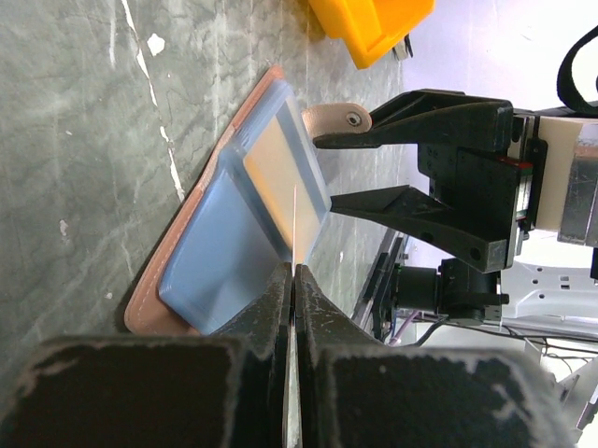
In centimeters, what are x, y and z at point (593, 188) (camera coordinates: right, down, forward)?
(12.5, -1.6, 15.2)

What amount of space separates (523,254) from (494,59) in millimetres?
372

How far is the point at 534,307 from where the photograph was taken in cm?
42.9

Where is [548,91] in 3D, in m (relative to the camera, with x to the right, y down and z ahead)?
(0.416, -0.224, 0.599)

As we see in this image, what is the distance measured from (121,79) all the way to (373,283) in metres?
0.391

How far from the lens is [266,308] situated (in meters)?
0.102

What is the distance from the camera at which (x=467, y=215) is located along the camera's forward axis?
0.724 ft

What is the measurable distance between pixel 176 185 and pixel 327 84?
19.2 centimetres

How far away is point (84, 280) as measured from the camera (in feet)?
0.355

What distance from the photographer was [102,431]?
0.032 metres

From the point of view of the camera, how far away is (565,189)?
172mm

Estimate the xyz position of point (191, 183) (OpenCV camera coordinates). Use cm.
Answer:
(-4.4, -1.8, 15.0)

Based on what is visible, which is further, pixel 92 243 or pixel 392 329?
pixel 392 329

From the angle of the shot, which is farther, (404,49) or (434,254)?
(434,254)

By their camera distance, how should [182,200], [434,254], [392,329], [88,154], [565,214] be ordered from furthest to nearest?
[434,254], [392,329], [565,214], [182,200], [88,154]

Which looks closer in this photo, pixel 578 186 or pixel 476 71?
pixel 578 186

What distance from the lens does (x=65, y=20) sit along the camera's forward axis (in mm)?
101

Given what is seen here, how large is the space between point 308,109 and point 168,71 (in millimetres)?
121

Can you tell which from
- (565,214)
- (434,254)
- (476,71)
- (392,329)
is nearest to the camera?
(565,214)

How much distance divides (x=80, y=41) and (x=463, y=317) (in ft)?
1.578

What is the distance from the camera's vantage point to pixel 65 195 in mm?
102

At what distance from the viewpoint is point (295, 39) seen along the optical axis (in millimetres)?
235

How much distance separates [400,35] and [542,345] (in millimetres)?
814
